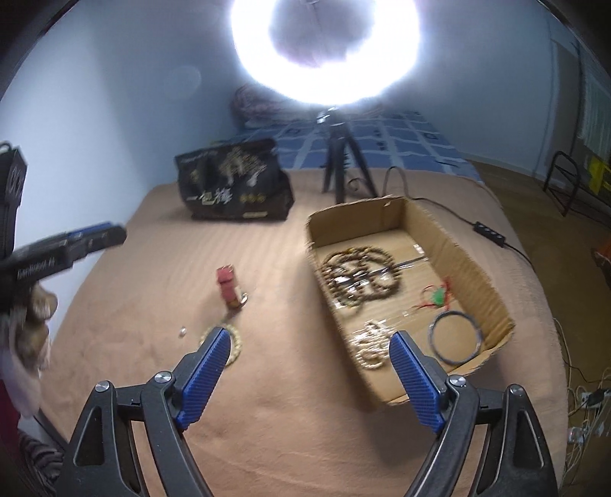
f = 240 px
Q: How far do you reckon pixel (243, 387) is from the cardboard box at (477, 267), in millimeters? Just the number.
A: 302
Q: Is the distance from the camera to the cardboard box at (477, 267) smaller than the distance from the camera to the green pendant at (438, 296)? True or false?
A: True
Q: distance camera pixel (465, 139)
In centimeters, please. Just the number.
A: 122.0
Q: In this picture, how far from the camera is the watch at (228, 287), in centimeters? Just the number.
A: 27.3
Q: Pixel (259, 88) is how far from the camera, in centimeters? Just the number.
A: 84.9
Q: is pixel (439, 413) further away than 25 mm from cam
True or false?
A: True
